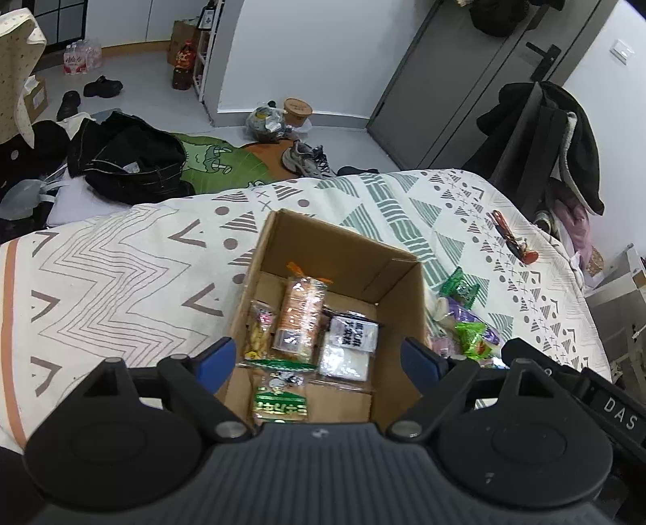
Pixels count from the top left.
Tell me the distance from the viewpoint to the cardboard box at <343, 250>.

Approximately 28.9 centimeters

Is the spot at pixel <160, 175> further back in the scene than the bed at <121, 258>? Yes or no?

Yes

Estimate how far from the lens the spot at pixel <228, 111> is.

Approximately 116.0 centimeters

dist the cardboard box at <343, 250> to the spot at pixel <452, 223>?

Approximately 33.3 centimeters

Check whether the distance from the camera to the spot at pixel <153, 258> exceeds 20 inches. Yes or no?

No

